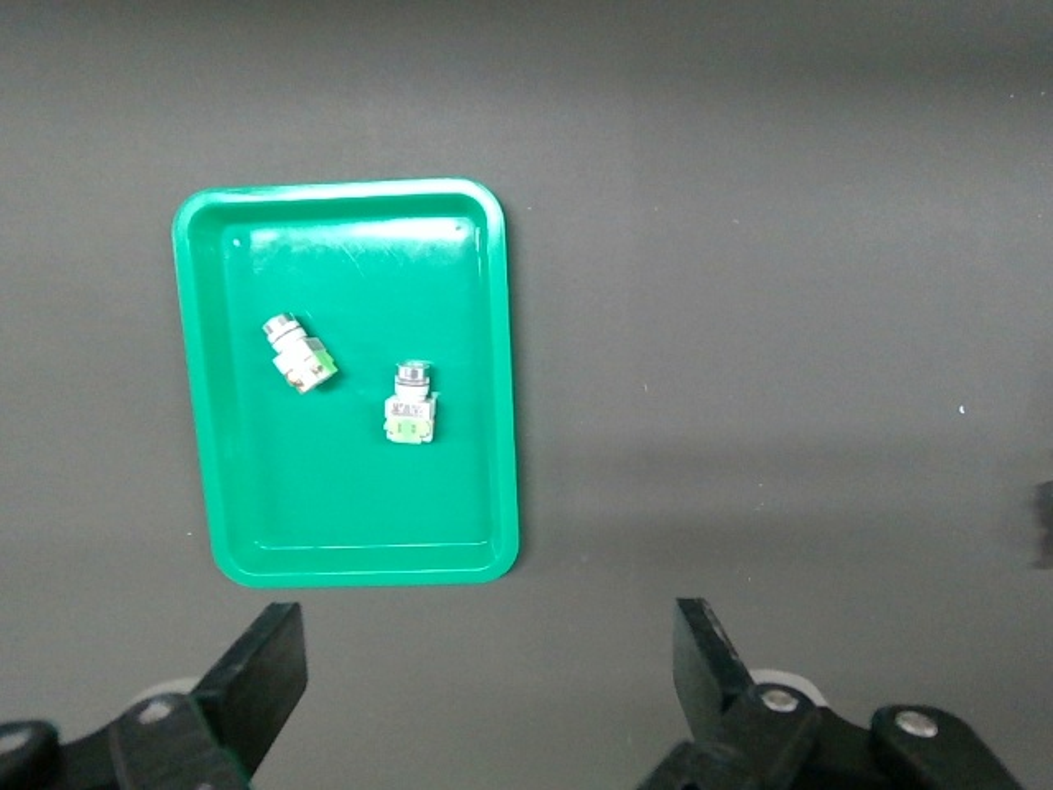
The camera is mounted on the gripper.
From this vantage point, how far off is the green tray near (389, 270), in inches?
around 20.8in

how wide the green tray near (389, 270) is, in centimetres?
around 26.1cm

